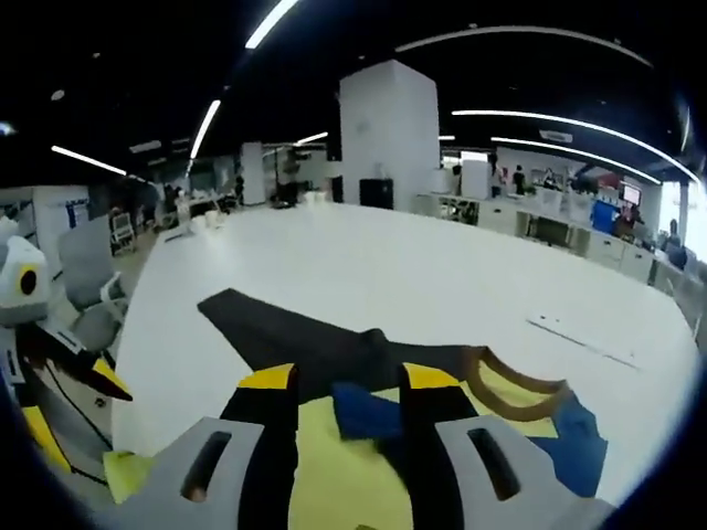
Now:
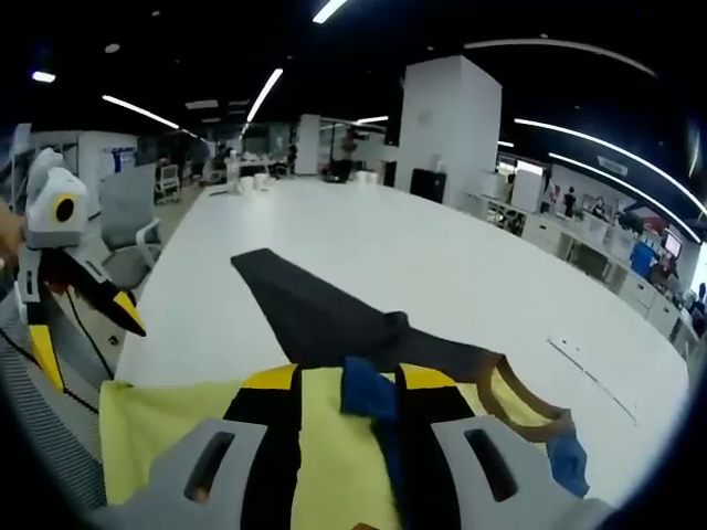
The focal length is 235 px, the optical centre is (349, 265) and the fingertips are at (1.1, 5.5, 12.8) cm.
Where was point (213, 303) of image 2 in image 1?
[189, 354]
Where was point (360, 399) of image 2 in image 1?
[356, 423]
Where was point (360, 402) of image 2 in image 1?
[357, 425]
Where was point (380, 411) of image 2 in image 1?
[379, 429]
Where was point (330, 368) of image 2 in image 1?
[321, 398]
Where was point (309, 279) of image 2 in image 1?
[279, 313]
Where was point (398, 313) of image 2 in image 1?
[373, 330]
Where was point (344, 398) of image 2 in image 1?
[340, 425]
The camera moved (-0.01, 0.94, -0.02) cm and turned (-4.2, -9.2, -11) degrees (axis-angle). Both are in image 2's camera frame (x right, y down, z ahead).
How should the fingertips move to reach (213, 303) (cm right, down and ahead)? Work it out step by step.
Same point in image 1: (189, 354)
Lens distortion: too large to triangulate
Depth by eye ~ 29.3 cm
Right of the camera ~ -19.4 cm
Down from the camera ~ 5.4 cm
Offset = (right, down, depth) - fingertips = (-19.4, 5.4, 29.3) - (1.1, 5.5, 12.8) = (-20.5, -0.1, 16.5) cm
If I closed now, would that point be between the fingertips? no
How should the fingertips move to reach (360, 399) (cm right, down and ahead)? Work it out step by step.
Same point in image 1: (356, 423)
Lens distortion: too large to triangulate
Depth by eye ~ 18.0 cm
Right of the camera ~ 1.0 cm
Down from the camera ~ 11.7 cm
Offset = (right, down, depth) - fingertips = (1.0, 11.7, 18.0) - (1.1, 5.5, 12.8) = (-0.1, 6.2, 5.2) cm
If I closed now, would that point be between the fingertips? no
